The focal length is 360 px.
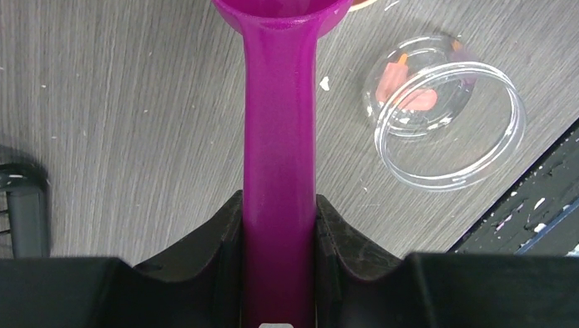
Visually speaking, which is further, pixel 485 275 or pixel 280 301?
pixel 280 301

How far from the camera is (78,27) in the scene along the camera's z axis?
22.4 centimetres

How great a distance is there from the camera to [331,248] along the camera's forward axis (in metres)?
0.09

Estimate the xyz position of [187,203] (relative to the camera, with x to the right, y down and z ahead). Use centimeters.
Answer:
(-8.9, 3.4, 31.5)

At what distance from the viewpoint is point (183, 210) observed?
0.32 metres

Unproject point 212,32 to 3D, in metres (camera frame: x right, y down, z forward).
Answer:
(-0.050, -0.085, 0.229)

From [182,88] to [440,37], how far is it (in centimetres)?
17.8

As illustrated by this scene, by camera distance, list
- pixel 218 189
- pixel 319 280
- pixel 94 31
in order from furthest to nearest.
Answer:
pixel 218 189 → pixel 94 31 → pixel 319 280

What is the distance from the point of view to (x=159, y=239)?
0.34m

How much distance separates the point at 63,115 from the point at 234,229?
0.751 feet

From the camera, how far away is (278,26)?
10.8cm

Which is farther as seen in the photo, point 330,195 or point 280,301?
point 330,195

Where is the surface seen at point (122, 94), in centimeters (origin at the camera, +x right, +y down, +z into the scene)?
(-11.9, -4.9, 25.3)

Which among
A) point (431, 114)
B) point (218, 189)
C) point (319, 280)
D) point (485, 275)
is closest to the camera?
point (485, 275)

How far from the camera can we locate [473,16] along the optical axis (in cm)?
22.8

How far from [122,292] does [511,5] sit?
27.0cm

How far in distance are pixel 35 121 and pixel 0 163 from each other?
0.188 feet

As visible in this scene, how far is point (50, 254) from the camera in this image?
13.71 inches

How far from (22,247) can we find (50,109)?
0.14m

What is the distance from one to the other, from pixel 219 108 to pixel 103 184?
0.12m

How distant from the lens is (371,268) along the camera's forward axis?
0.232ft

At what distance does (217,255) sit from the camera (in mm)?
78
